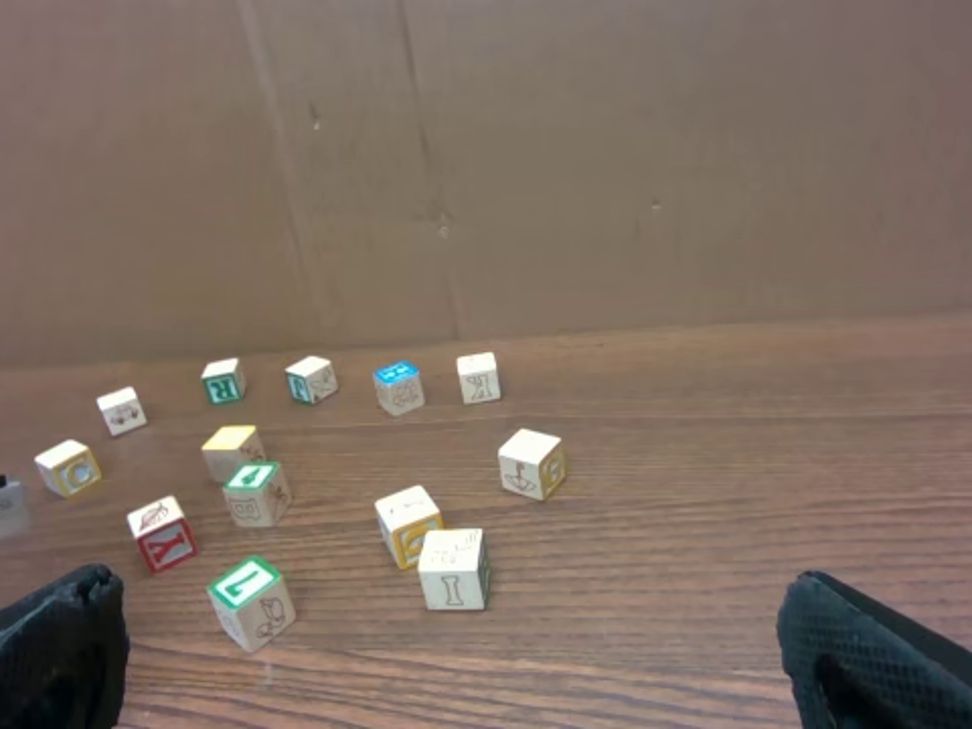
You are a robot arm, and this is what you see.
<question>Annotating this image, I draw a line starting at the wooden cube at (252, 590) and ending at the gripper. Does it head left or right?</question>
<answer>right</answer>
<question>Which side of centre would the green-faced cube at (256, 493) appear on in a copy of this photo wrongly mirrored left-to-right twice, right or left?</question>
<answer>left</answer>
